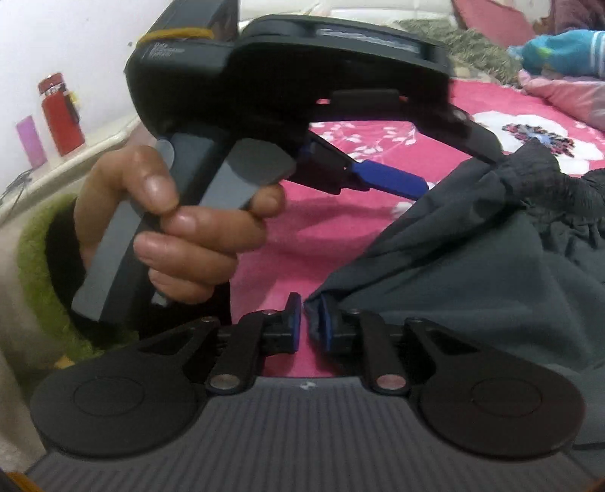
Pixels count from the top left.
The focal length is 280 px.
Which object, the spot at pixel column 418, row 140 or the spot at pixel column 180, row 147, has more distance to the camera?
spot at pixel column 418, row 140
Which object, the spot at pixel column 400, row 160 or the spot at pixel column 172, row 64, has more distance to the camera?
spot at pixel column 400, row 160
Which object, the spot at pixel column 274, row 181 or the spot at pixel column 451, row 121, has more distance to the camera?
spot at pixel column 274, row 181
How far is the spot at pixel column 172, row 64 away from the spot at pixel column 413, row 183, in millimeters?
179
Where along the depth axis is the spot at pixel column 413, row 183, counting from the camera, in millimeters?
202
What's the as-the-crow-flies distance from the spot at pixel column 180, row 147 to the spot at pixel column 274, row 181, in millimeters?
46
